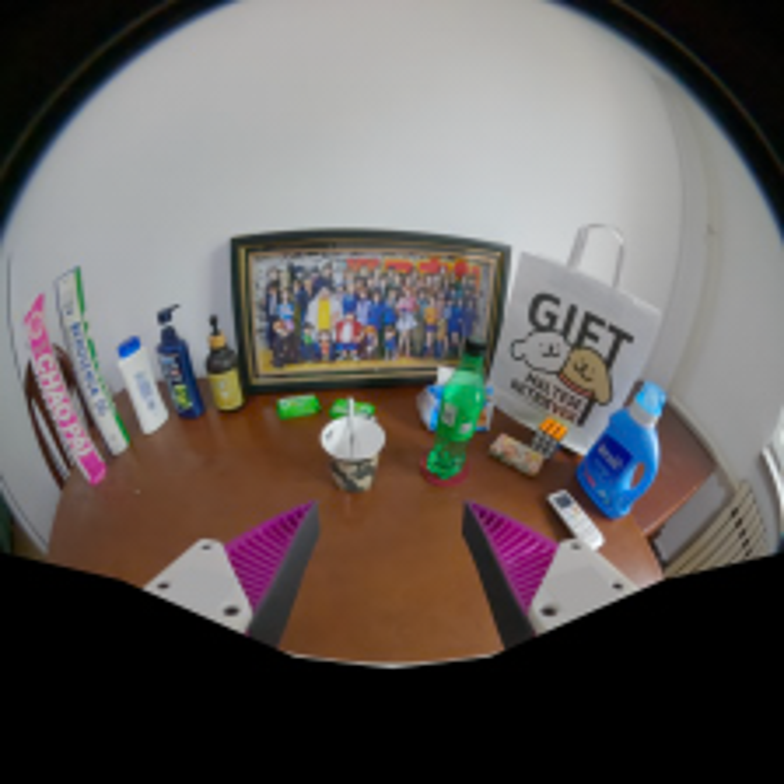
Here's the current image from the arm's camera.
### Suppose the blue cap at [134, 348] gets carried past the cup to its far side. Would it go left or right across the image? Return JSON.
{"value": "right"}

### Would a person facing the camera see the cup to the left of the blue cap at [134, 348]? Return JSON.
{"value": "yes"}

